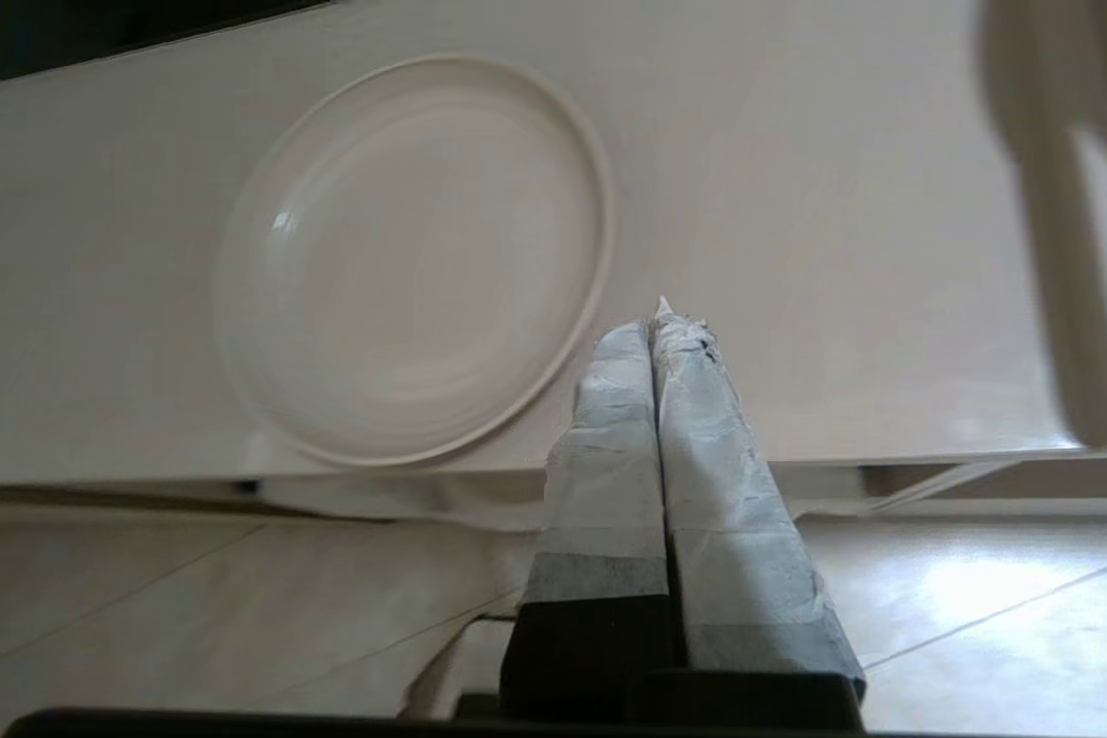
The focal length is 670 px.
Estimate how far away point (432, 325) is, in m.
0.318
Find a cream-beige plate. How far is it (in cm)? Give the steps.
Pixel: (417, 243)
Endpoints: (285, 437), (541, 82)
Apparent span = sqrt((541 - 285)^2 + (437 - 82)^2) = 438 px
Physical span ≈ 19.9 cm
Depth = focal length * physical span / apparent span = 670 * 19.9 / 438 = 30.4 cm
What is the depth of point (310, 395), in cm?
31.3
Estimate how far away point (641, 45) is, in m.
0.324
